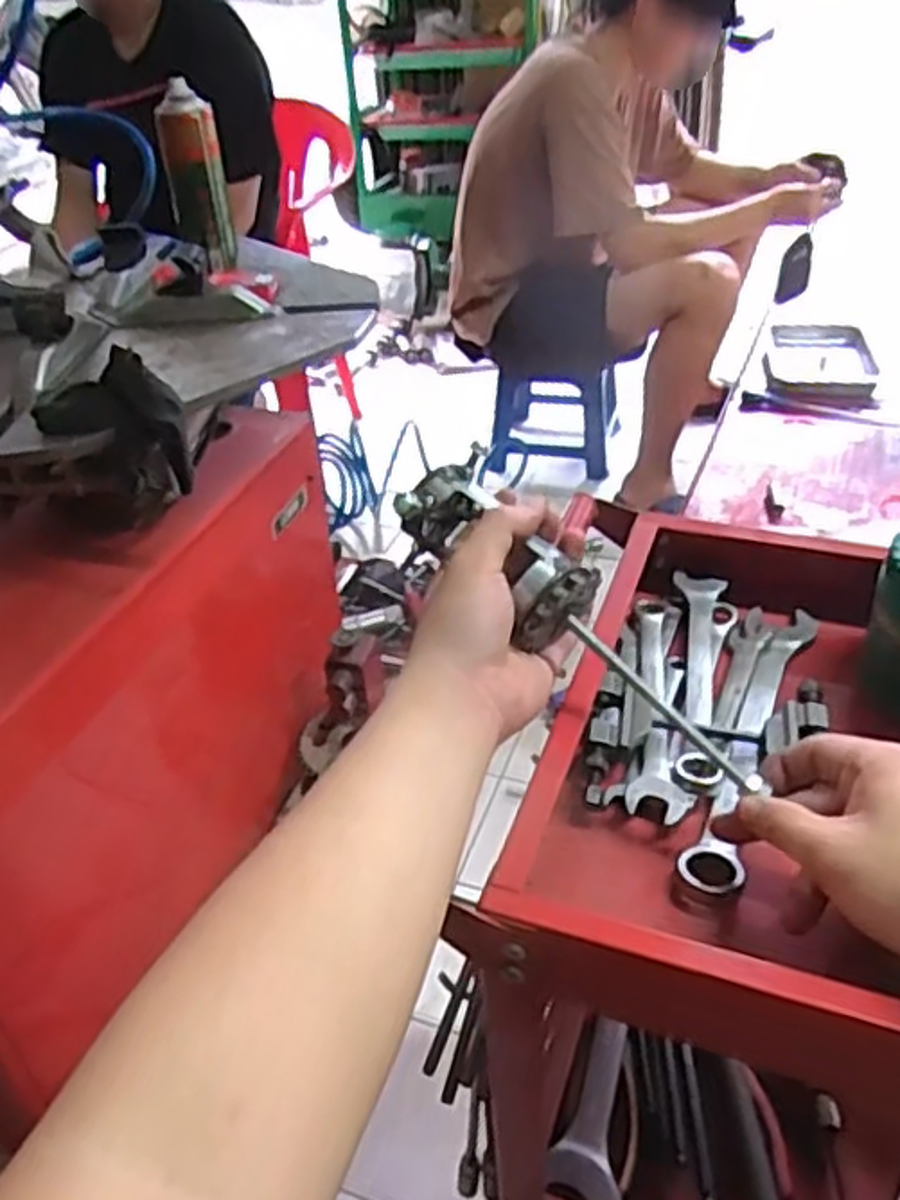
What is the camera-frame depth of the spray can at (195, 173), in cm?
119.1
